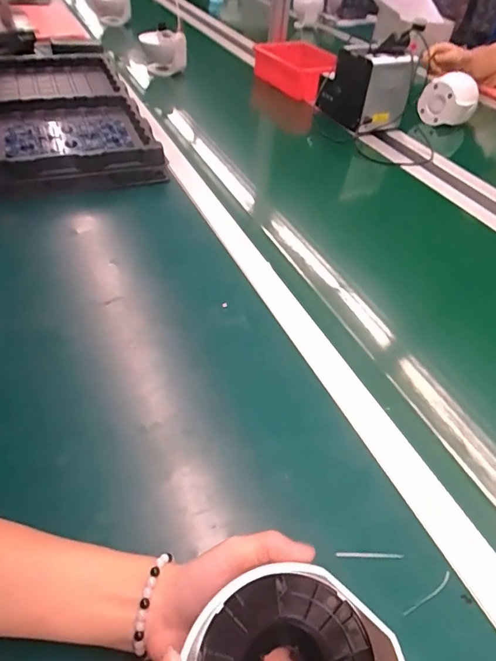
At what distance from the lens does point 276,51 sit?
55.86 inches

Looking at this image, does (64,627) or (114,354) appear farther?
(114,354)

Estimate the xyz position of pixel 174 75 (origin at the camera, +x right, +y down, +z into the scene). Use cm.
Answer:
(-23.9, -82.8, 143.4)

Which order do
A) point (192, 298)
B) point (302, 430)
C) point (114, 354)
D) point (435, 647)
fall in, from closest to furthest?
point (435, 647) < point (302, 430) < point (114, 354) < point (192, 298)

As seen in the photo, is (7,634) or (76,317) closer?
(7,634)

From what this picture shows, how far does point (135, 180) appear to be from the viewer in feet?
2.402

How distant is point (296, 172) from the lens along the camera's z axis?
125.3cm

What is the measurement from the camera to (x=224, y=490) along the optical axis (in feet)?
1.252

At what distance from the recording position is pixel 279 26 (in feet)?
4.578

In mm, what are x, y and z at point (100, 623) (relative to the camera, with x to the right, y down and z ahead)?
(-89, 177, 266)

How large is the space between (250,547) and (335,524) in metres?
0.130

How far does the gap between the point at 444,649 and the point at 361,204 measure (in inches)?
38.30

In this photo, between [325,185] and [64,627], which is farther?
[325,185]

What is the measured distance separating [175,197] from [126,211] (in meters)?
0.086

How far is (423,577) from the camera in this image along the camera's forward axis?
1.116 ft

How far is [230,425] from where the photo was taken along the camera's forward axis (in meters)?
0.428

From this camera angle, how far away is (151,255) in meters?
0.599

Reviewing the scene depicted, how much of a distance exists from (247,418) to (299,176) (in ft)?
3.198

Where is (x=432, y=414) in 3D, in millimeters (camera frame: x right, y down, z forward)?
(188, 85, 447)

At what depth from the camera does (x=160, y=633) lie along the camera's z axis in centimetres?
25.9

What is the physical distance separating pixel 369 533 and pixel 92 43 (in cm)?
133.2

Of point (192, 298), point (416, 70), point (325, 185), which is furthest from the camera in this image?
point (325, 185)

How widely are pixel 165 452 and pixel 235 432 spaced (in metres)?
0.068
